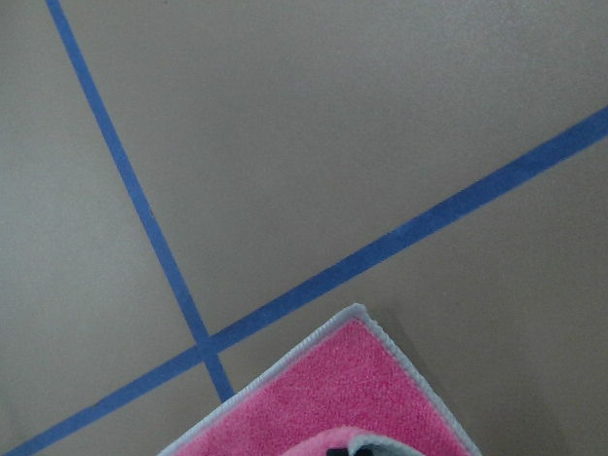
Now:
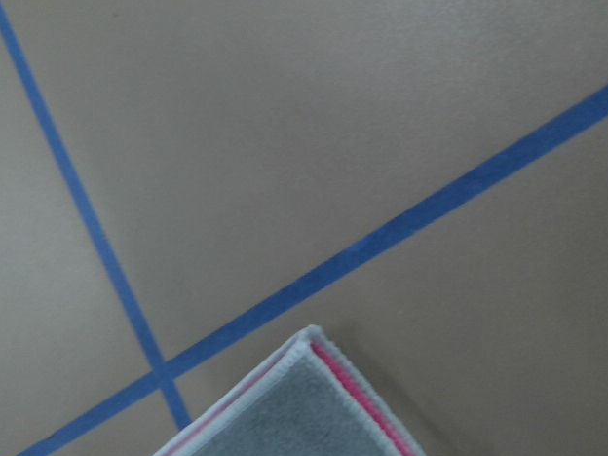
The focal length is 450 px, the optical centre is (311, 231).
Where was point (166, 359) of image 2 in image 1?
[210, 334]
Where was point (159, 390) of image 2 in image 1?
[203, 363]
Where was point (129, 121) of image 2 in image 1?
[178, 104]
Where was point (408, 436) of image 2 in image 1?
[447, 413]
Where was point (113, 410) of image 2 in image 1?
[158, 381]
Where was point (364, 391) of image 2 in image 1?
[405, 369]
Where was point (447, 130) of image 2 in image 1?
[496, 117]
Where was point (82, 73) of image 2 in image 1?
[132, 57]
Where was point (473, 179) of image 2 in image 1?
[520, 166]
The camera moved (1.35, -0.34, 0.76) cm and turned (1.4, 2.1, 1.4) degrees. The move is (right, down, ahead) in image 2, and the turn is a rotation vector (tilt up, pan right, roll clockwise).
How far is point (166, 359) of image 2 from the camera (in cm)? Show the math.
Match in image 1: (210, 334)
Lens distortion: small
Corrected for the turn = (210, 334) rotated by (-1.4, -2.1, -1.4) degrees = (195, 349)
Parallax in x = 195 - 166 = 29 px
Pixels from centre = 195 - 311 = -116 px
Depth = (focal length * move right - pixels from centre * move ahead) / parallax = (450 * 1.35 - (-116) * 0.76) / 29 = (607.5 - (-88.16)) / 29 = 695.66 / 29 = 24.0 cm
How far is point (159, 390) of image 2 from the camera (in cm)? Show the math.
Match in image 1: (203, 363)
Lens distortion: small
Corrected for the turn = (203, 363) rotated by (-1.4, -2.1, -1.4) degrees = (188, 379)
Parallax in x = 188 - 159 = 29 px
Pixels from centre = 188 - 311 = -123 px
Depth = (focal length * move right - pixels from centre * move ahead) / parallax = (450 * 1.35 - (-123) * 0.76) / 29 = (607.5 - (-93.48)) / 29 = 700.98 / 29 = 24.2 cm
